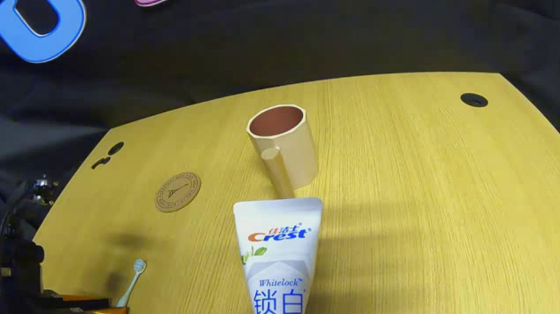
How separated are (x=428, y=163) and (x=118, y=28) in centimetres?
64.2

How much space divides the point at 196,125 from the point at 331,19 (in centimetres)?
40.5

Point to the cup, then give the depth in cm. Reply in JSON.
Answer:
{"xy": [283, 141], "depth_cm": 34.6}

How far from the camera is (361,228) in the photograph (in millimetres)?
313

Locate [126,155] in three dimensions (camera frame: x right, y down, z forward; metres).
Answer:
(-0.390, -0.017, 0.652)

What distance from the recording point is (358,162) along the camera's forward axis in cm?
40.8

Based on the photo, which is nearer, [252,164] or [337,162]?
[337,162]

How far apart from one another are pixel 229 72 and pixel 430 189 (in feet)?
1.621

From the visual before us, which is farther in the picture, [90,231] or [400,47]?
[400,47]

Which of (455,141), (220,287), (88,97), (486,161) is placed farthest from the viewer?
(88,97)

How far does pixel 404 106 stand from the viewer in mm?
499

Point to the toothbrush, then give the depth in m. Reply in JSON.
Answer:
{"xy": [121, 302], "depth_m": 0.290}

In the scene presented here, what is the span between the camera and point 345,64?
0.579 meters

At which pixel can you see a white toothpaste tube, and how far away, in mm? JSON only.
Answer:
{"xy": [277, 271], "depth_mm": 127}

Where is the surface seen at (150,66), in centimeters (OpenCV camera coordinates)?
(-29.5, -24.8, 58.4)

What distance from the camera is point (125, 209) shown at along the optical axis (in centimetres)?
46.8

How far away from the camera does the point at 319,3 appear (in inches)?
17.88

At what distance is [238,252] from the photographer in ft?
1.085

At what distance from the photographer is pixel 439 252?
25.7 centimetres

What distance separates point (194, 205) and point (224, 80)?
361 mm
